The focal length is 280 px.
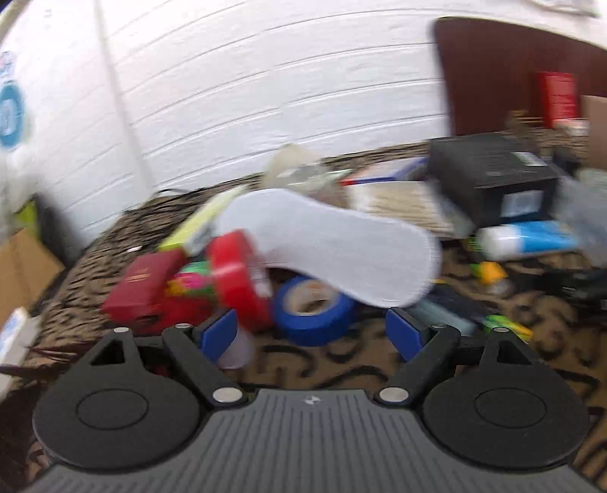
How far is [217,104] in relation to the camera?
46.3 centimetres

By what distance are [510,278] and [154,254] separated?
308 millimetres

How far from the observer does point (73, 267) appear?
37.0cm

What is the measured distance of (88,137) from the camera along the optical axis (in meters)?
0.456

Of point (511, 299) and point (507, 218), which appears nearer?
point (511, 299)

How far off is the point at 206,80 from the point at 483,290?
20.90 inches

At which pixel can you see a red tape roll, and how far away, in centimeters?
(237, 283), 15.9 centimeters

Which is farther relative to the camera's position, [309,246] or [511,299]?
[309,246]

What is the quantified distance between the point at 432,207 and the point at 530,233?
0.277 ft

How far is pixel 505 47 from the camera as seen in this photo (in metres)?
0.374

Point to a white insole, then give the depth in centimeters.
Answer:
(334, 247), 19.9 centimeters

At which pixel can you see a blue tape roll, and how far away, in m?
(315, 319), 0.167 m

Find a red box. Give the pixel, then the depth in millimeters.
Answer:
(142, 284), 209 millimeters

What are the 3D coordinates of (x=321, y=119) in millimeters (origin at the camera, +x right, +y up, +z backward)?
(17, 235, -489)

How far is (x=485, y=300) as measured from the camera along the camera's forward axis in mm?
156

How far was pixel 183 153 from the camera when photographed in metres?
0.506

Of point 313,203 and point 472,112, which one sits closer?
point 313,203

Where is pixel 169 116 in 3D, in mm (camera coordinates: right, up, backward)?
(-278, 253, -464)

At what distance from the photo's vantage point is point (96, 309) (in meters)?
0.263

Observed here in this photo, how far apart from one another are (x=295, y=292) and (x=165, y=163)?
0.477 metres

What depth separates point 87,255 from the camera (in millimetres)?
401
